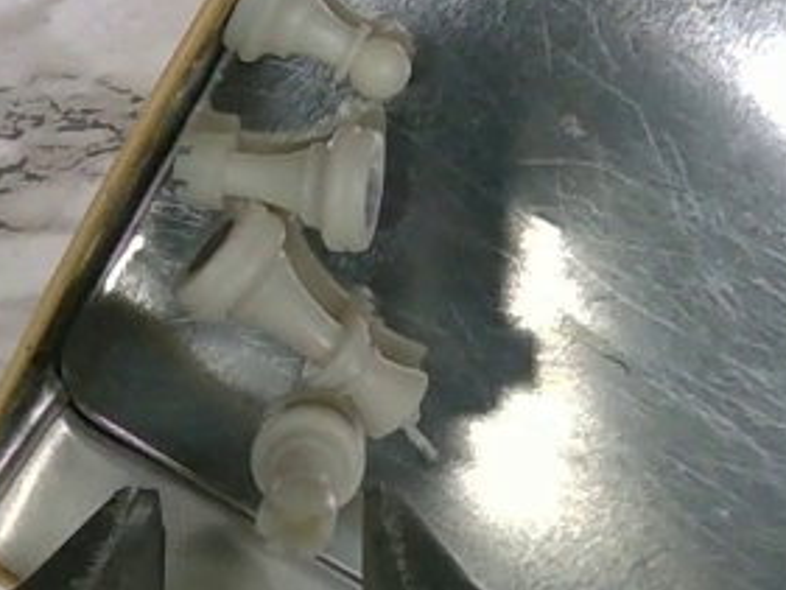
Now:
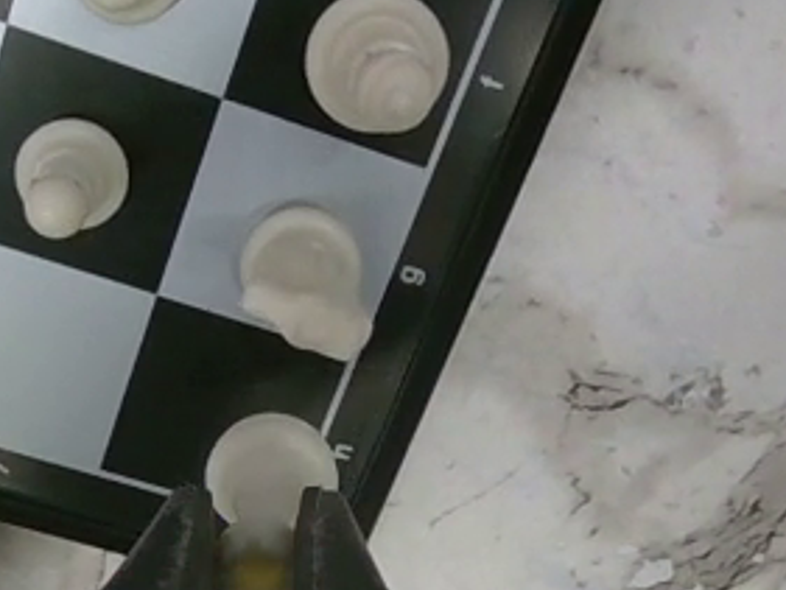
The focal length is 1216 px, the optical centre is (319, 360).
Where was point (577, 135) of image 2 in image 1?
out of view
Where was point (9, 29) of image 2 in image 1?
out of view
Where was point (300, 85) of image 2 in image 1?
out of view
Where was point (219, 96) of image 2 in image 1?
out of view
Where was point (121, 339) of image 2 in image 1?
out of view
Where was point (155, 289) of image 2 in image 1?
out of view
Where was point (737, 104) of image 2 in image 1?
out of view
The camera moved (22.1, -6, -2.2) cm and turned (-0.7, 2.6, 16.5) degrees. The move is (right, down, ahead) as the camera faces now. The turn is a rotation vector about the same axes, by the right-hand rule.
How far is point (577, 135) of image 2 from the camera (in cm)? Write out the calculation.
Same point in image 1: out of view, so can't triangulate
Depth ≈ 19.6 cm
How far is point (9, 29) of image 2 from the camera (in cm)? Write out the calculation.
Same point in image 1: out of view, so can't triangulate
Depth ≈ 16.8 cm
